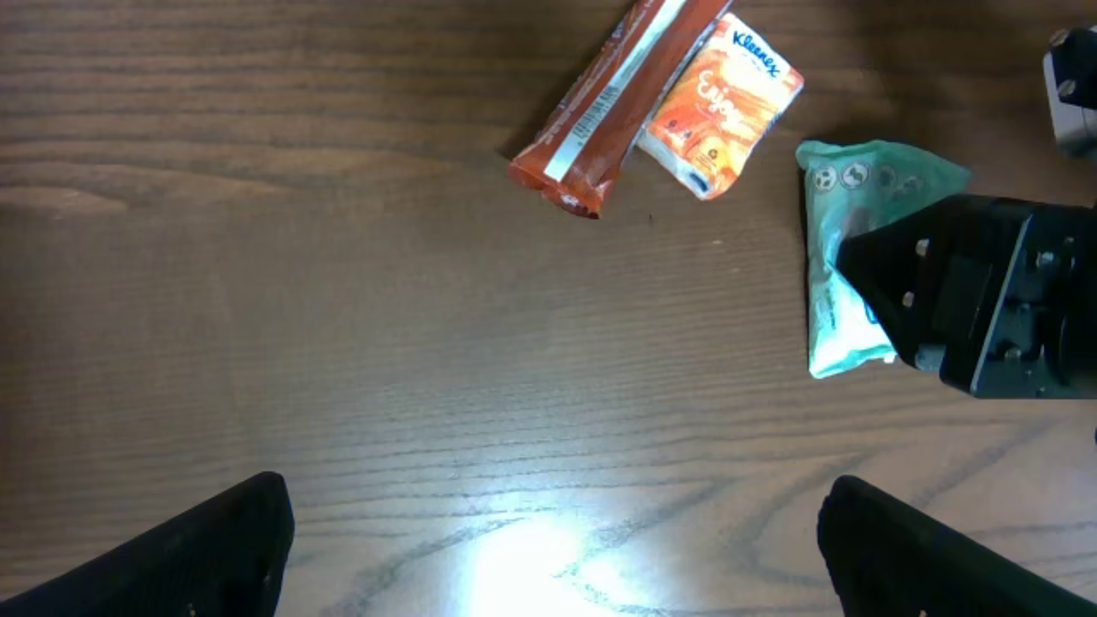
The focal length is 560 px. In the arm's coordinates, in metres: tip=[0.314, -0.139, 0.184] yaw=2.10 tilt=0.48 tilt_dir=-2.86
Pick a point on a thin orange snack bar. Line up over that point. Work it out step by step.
Thin orange snack bar: at (737, 88)
Going straight down, the gripper lands at: (502, 379)
Offset right in the image ≈ 0.107 m
Offset up in the image ≈ 0.142 m
Image right, in the arm's axes = (cos(yaw), sin(yaw)) = (cos(2.10), sin(2.10)) = (-0.505, 0.863)
Image up, in the arm's axes = (-sin(yaw), cos(yaw)) = (-0.863, -0.505)
Move = offset right × image right + offset up × image up = 0.107 × (-0.505, 0.863) + 0.142 × (-0.863, -0.505) = (-0.177, 0.021) m
Goal = tip + move = (0.314, -0.139) + (-0.177, 0.021) = (0.137, -0.118) m
Distance to move = √((-0.177)² + 0.021²) = 0.178 m
Lined up already (within 0.02 m)? 0.178 ≥ 0.02, so no
